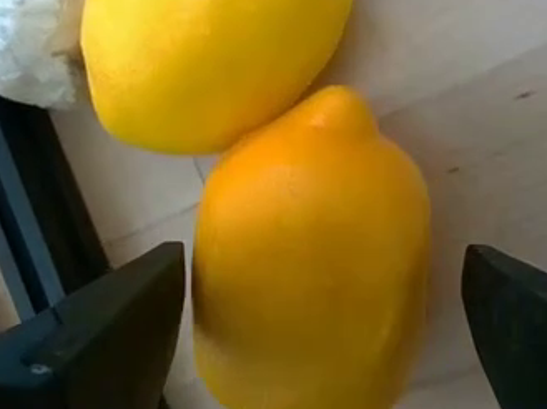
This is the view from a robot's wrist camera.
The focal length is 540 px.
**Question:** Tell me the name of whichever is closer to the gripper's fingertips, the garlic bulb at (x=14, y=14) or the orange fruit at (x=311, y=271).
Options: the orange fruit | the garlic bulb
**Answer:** the orange fruit

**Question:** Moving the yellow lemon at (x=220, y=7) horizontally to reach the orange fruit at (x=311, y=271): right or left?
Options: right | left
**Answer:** right

